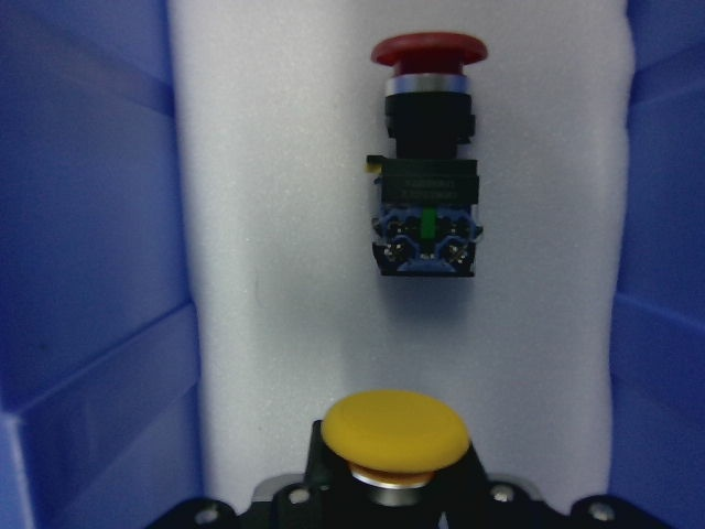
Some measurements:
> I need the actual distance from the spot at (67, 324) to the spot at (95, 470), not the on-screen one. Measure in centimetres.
~4.0cm
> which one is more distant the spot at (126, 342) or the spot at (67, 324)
the spot at (126, 342)
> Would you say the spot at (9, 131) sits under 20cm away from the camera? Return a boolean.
true
